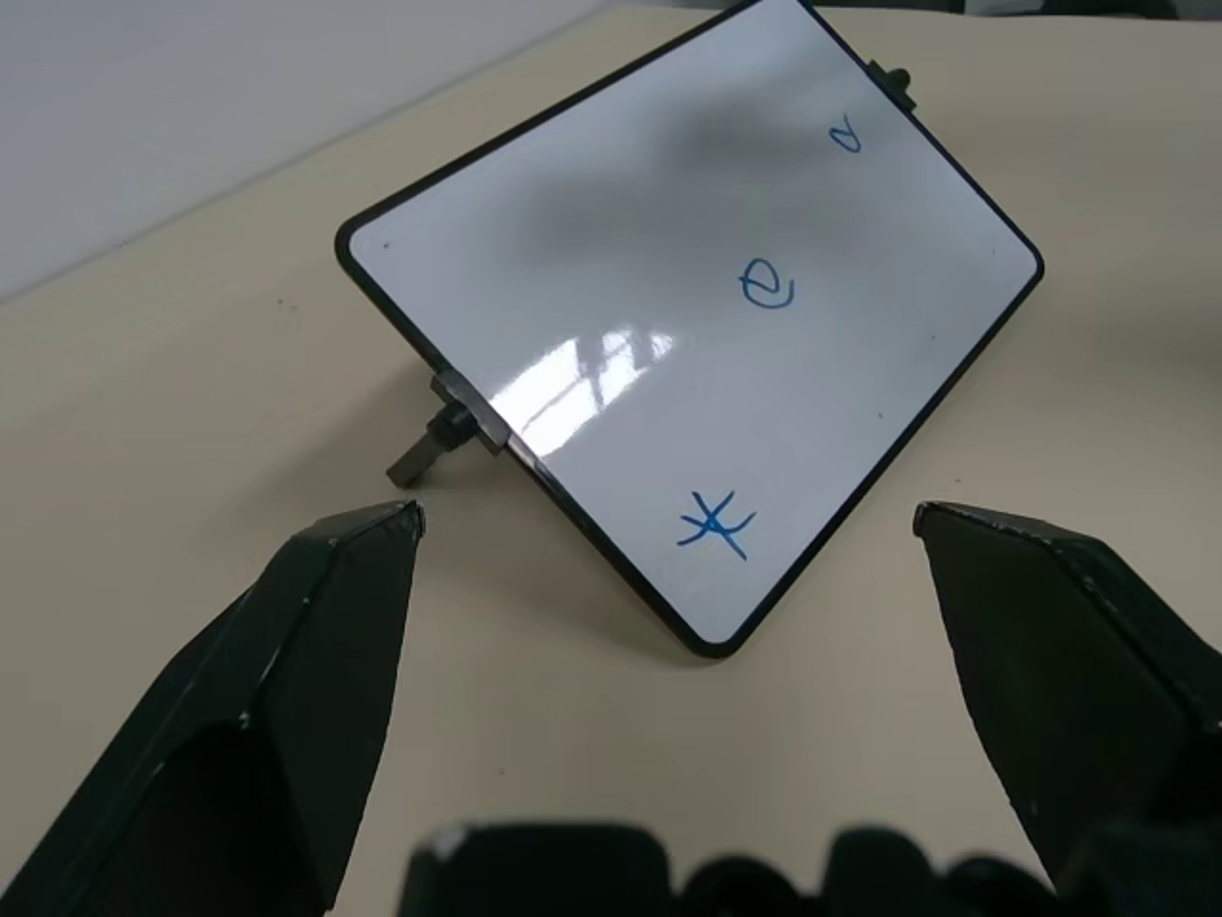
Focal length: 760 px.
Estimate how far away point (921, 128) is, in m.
0.360
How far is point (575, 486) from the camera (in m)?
0.234
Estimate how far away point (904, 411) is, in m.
0.288
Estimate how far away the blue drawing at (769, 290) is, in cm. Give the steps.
Real size ≈ 2.1 cm
Edges: (745, 270), (788, 305)
Apparent size = √((788 - 745)² + (305 - 270)²) = 55 px
Depth = focal length · real size / apparent size = 760 · 2.1 / 55 = 29.0 cm
